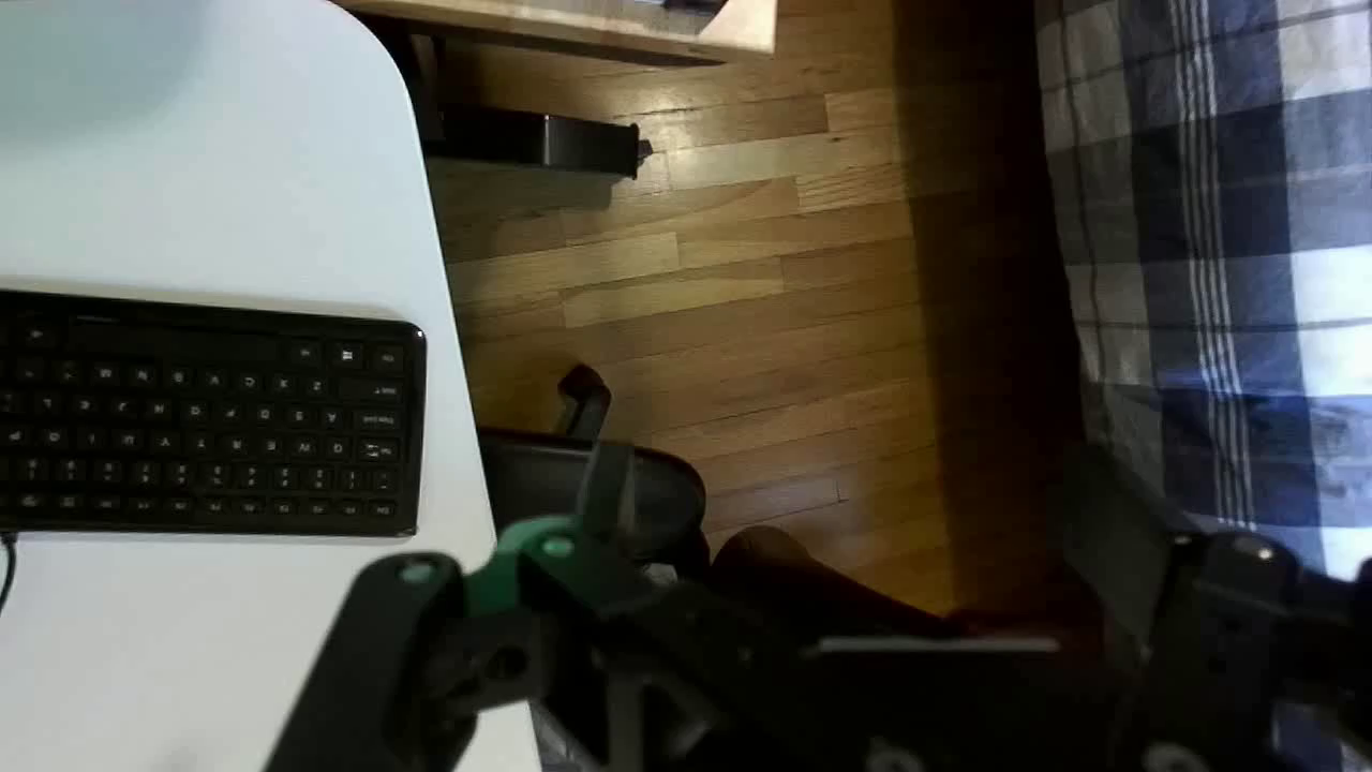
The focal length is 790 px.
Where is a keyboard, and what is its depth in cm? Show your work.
Position in the image: (202, 419)
Edge pixels: (209, 532), (213, 308)
Size in the image = sqrt((213 - 209)^2 + (532 - 308)^2) = 224 px
Actual size: about 13.7 cm
Depth = focal length * actual size / size in the image = 790 * 13.7 / 224 = 48.3 cm
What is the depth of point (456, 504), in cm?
53.0
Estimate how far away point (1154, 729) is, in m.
0.07
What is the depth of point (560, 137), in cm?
111.7
